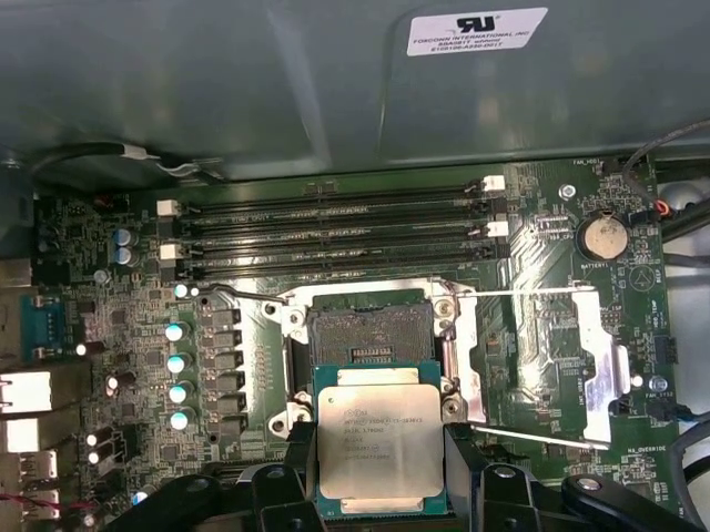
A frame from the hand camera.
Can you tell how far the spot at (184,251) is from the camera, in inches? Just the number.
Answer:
7.9
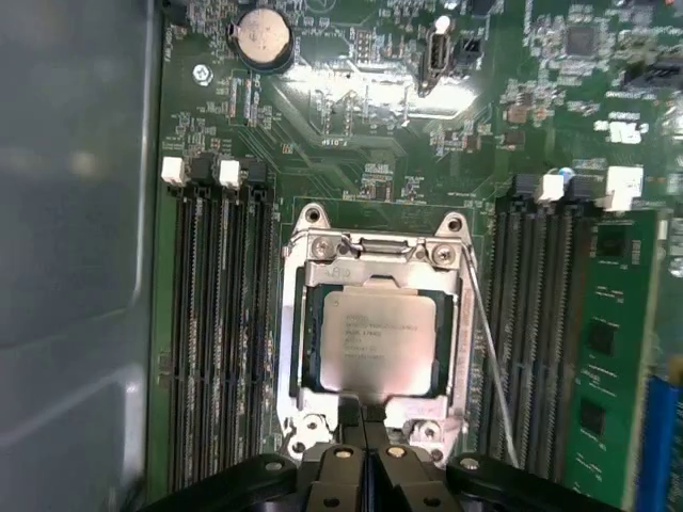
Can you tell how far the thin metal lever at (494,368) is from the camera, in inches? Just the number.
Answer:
6.6
